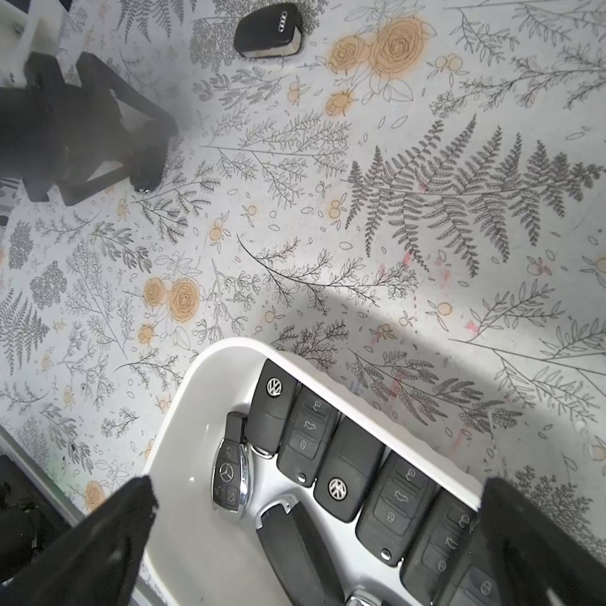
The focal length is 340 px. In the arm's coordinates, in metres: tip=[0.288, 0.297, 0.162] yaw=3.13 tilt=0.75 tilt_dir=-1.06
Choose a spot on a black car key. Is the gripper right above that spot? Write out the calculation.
Black car key: pixel (345, 476)
Where the gripper would land: (385, 440)
Error right in the image ≈ -0.039 m
Error up in the image ≈ -0.032 m
Image right, in the arm's axes = (cos(yaw), sin(yaw)) = (cos(3.13), sin(3.13)) = (-1.000, 0.012)
Image up, in the arm's axes = (-sin(yaw), cos(yaw)) = (-0.012, -1.000)
Move = error right × image right + error up × image up = -0.039 × (-1.000, 0.012) + (-0.032) × (-0.012, -1.000) = (0.039, 0.032) m
New position = tip + move = (0.288, 0.297) + (0.039, 0.032) = (0.327, 0.329) m
Length of the move = √(0.039² + 0.032²) = 0.050 m
Lined up (within 0.02 m)? 0.050 ≥ 0.02, so no
